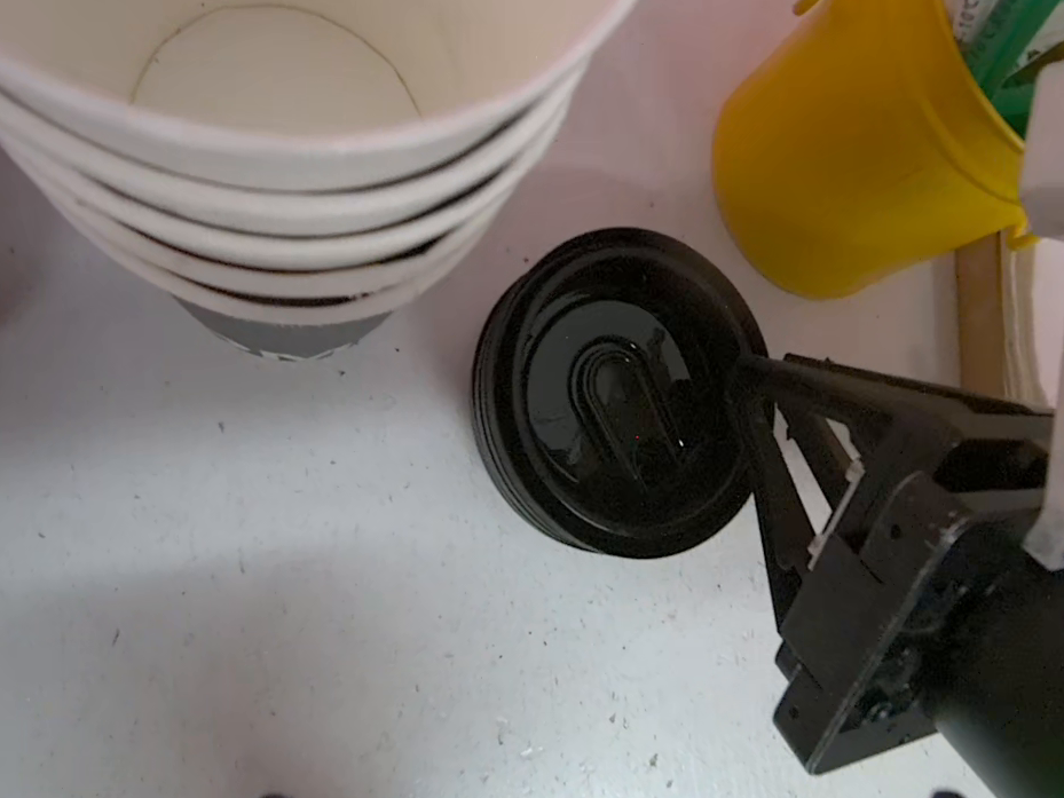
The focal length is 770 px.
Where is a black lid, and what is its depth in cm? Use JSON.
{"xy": [614, 339], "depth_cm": 23.8}
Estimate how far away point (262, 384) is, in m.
0.228
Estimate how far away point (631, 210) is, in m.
0.282
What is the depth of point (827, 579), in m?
0.157
